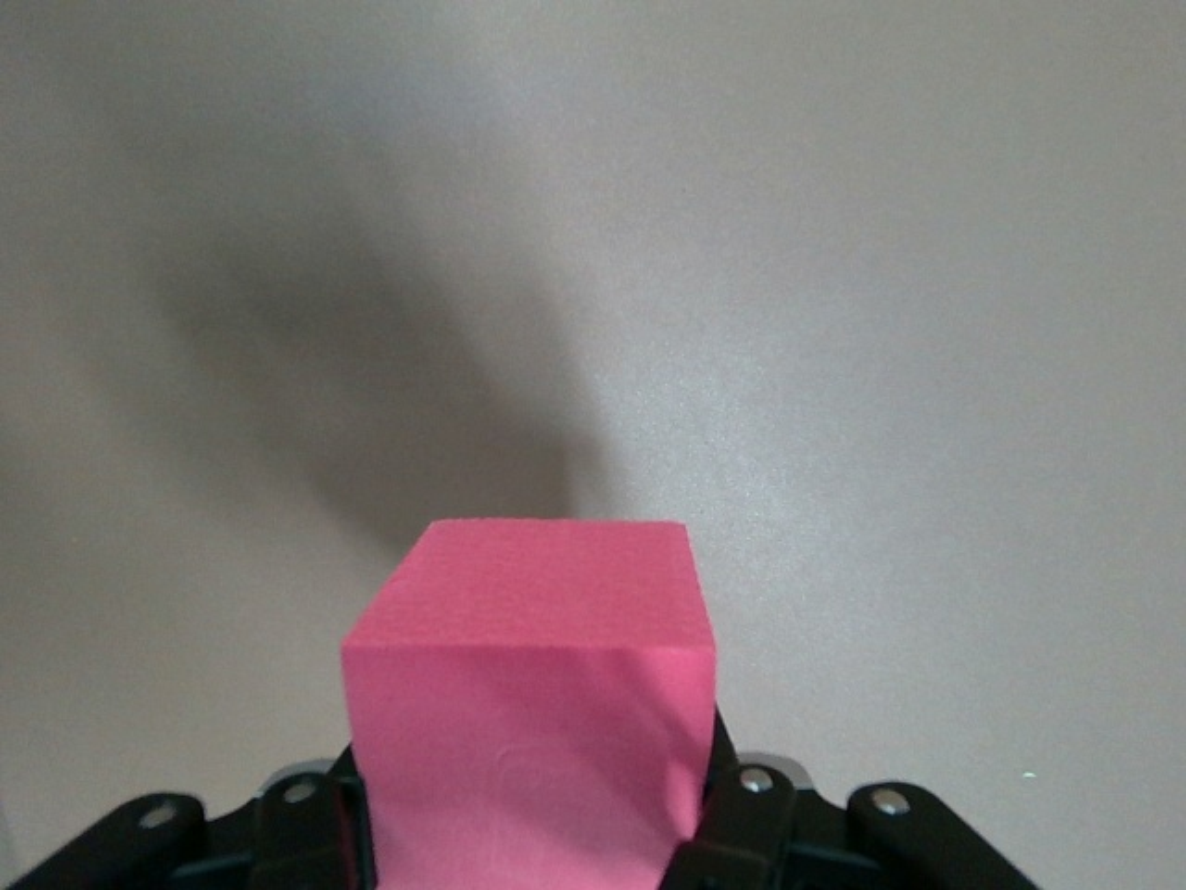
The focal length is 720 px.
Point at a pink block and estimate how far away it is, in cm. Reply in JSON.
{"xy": [529, 668], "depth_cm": 10.7}
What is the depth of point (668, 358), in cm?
23.6
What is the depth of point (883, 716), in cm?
25.9
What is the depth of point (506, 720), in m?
0.109
